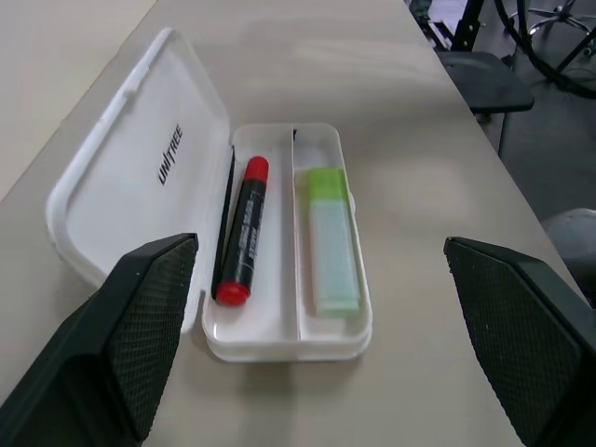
> Tap the pale green marker at (336,289) on its side farthest from the red marker at (235,283). Does it scoot left or right as the camera sees it?
Left
> Sweeping the gripper from the image's left edge toward its right edge, which object does it meet first, the red marker at (235,283) or the pale green marker at (336,289)?
The red marker
